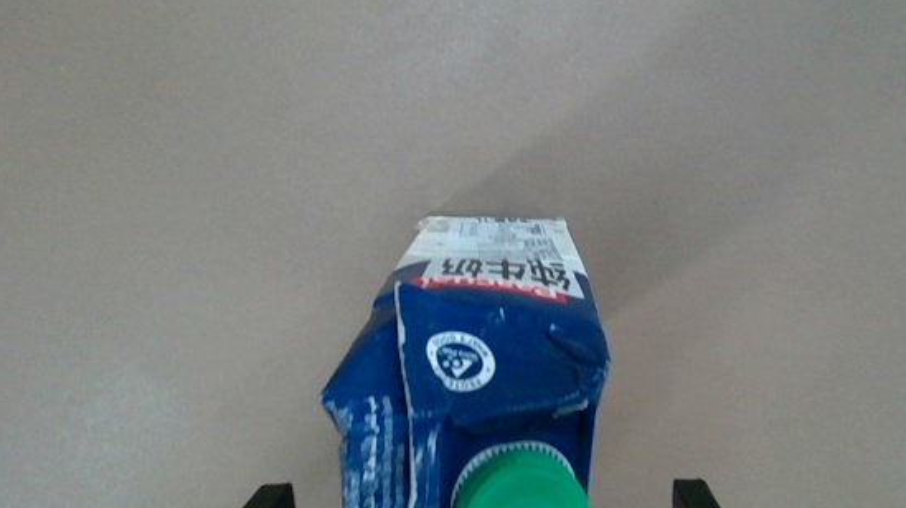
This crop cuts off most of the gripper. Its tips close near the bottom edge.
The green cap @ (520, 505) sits 2.2 centimetres from the gripper's fingertips.
